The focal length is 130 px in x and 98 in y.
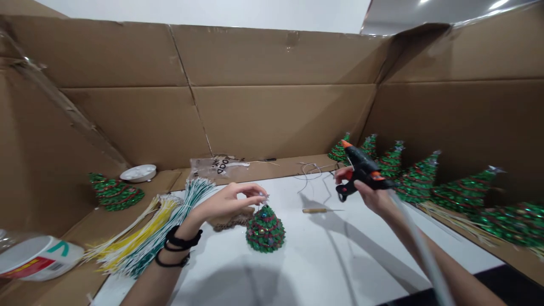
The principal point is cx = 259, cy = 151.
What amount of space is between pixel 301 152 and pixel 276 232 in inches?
21.06

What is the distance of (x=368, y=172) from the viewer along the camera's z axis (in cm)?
21.3

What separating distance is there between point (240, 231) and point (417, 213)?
0.539m

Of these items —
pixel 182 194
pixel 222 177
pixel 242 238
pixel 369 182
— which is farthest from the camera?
pixel 222 177

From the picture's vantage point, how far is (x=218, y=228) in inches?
14.60

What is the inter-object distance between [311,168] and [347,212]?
0.259 m

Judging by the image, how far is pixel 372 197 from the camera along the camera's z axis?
0.213 metres

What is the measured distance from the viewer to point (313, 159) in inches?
28.17

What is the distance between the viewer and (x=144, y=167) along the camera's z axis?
585mm

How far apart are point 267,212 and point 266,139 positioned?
453 mm

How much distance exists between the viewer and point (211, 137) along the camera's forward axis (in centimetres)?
58.1

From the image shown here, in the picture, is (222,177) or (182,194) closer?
(182,194)

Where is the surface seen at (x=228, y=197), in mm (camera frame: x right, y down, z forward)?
(-54, 108, 236)

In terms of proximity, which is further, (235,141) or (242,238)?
(235,141)

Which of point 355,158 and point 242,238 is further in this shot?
point 242,238

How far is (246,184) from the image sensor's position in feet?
0.835

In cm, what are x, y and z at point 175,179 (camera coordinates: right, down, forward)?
(-35.4, 15.7, 56.4)

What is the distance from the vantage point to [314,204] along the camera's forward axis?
444 millimetres

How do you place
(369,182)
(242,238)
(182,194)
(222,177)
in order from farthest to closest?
(222,177) → (182,194) → (242,238) → (369,182)

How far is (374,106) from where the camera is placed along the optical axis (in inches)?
23.65

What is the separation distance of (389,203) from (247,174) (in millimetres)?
467

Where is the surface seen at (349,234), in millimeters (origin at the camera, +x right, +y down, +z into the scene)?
(236, 290, 353)

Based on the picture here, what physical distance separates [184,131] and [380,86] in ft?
2.720
